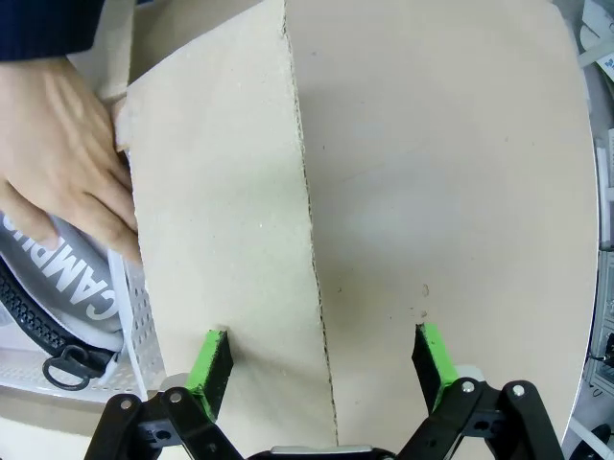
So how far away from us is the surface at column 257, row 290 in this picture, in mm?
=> 140 mm
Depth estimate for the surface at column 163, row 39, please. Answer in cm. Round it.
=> 28 cm
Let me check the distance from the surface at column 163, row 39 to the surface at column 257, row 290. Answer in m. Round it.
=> 0.28 m
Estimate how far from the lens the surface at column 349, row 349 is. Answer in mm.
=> 298 mm
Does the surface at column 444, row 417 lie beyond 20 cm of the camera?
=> no
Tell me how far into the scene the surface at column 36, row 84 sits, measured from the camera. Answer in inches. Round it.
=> 5 in
